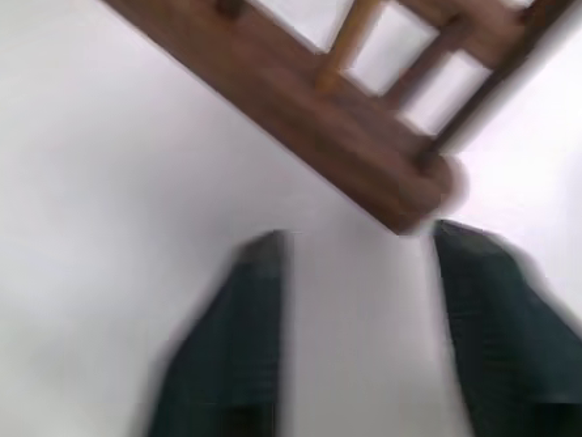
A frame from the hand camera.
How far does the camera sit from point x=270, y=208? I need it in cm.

15.3

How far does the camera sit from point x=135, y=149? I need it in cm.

15.0

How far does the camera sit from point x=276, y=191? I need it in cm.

15.7

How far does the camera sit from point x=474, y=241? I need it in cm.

8.5

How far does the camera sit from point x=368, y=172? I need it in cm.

15.6

